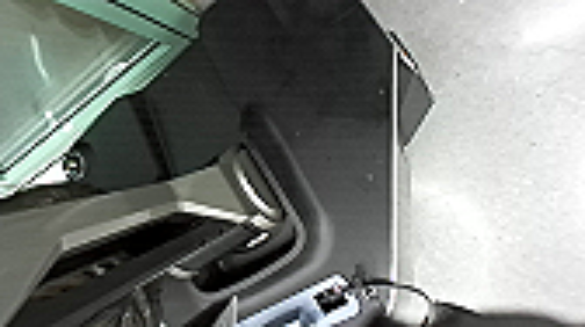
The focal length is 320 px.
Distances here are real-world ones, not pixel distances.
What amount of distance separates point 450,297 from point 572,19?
1.934ft

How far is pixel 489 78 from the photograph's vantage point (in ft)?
2.038

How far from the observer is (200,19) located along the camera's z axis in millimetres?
510

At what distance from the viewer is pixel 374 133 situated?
418 millimetres

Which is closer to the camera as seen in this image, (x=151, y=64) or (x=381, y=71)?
(x=381, y=71)

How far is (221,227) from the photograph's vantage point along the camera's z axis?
32.4cm

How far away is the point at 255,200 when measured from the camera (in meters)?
0.362

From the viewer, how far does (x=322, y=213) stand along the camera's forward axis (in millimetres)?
420

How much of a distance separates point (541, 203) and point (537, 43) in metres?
0.308

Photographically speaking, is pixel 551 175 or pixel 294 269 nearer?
pixel 294 269

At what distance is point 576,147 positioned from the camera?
0.586m

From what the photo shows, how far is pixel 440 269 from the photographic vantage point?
66.9cm

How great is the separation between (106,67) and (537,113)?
101.1 centimetres

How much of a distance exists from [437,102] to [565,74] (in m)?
0.225

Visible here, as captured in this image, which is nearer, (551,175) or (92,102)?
(551,175)

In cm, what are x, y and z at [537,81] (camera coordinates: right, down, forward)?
(47.1, -15.7, 59.9)

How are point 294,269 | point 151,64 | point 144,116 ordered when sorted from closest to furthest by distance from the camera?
1. point 294,269
2. point 144,116
3. point 151,64

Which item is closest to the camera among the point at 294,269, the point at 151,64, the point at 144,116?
the point at 294,269

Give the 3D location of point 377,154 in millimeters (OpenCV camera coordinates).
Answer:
(113, -12, 411)

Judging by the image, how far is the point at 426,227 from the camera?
671 mm

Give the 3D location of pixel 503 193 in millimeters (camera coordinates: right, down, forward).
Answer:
(422, 59, 625)

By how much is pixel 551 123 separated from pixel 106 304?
2.455 ft

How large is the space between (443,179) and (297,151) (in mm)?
376
